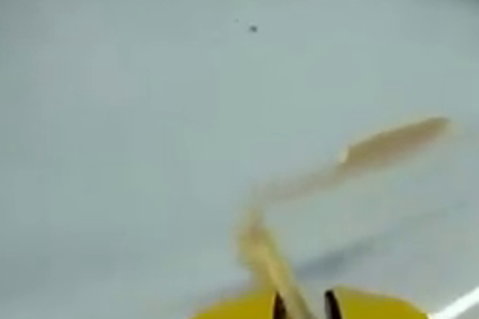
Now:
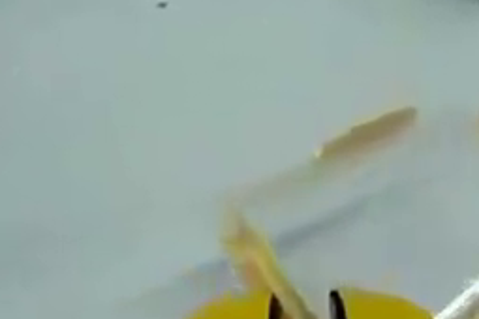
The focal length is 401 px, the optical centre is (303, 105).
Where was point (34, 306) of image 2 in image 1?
[150, 307]
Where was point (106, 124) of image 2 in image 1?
[208, 140]
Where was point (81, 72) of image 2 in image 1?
[176, 92]
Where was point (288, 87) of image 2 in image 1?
[374, 106]
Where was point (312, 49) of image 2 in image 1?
[391, 71]
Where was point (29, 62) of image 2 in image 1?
[120, 82]
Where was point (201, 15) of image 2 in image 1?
[284, 40]
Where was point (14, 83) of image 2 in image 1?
[108, 101]
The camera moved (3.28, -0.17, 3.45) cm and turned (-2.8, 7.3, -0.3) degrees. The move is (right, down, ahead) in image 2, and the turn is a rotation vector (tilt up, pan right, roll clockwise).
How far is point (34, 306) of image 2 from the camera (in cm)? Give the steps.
Same point in image 1: (150, 307)
Lens distortion: too large to triangulate
Depth by eye ≈ 16.9 cm
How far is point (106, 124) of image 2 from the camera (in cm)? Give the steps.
Same point in image 1: (208, 140)
Lens distortion: too large to triangulate
Depth by eye ≈ 28.9 cm
